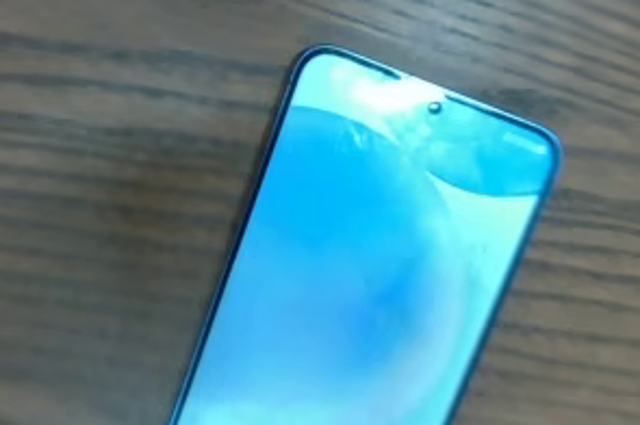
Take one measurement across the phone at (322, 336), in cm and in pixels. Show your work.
Real size ≈ 7.3 cm
Edges: (214, 299), (463, 385)
Size in pixels = √((463 − 214)² + (385 − 299)²) = 263 px
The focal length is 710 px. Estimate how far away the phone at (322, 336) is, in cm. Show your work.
Distance = focal length × real size ÷ size in pixels = 710 × 7.3 ÷ 263 = 19.7 cm
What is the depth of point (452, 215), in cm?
18.8
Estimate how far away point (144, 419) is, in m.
0.201
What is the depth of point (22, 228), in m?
0.187
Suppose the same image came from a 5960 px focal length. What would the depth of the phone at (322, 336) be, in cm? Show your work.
Distance = focal length × real size ÷ size in pixels = 5960 × 7.3 ÷ 263 = 165.4 cm
